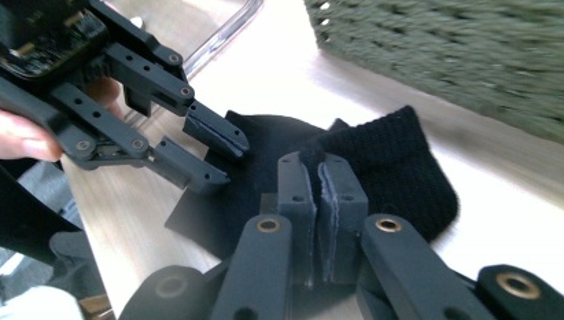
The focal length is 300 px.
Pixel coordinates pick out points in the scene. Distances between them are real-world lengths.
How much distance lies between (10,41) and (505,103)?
0.692 ft

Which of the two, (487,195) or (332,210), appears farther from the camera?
(487,195)

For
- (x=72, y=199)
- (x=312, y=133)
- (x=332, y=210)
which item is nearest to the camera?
(x=332, y=210)

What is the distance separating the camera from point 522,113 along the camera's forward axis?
0.405 ft

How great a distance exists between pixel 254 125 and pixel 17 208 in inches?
14.93

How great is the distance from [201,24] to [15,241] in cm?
37.4

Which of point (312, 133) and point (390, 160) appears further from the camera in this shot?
point (312, 133)

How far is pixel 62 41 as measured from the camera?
141 millimetres

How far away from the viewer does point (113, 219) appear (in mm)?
201

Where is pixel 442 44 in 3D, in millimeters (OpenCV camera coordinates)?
(69, -50, 127)

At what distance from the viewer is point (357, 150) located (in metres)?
0.109

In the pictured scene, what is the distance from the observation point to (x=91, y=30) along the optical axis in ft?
0.487

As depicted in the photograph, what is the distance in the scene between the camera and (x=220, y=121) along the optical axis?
0.169 meters

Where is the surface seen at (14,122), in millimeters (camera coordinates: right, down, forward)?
(-115, -16, 127)

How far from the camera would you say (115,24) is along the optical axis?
0.517 ft

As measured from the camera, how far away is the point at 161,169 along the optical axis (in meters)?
0.152

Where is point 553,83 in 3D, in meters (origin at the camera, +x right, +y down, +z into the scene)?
(0.098, -0.028, 0.106)

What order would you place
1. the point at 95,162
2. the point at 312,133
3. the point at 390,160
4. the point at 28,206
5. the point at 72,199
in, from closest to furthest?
1. the point at 390,160
2. the point at 95,162
3. the point at 312,133
4. the point at 28,206
5. the point at 72,199

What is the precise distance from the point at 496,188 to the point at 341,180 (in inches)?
3.27

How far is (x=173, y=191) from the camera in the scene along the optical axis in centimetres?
19.2

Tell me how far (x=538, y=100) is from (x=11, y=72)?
216 millimetres

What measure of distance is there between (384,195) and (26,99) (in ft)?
0.503
